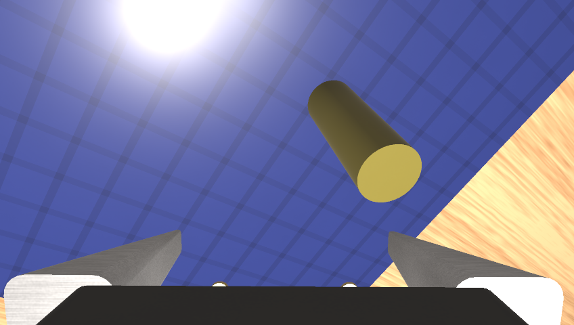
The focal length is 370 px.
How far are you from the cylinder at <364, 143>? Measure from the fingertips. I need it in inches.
2.2
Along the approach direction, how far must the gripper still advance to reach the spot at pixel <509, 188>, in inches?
5.9
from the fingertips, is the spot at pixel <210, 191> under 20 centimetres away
Yes
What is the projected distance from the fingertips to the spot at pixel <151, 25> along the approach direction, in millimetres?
45
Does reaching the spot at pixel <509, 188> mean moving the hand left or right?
right
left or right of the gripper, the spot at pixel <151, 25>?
left
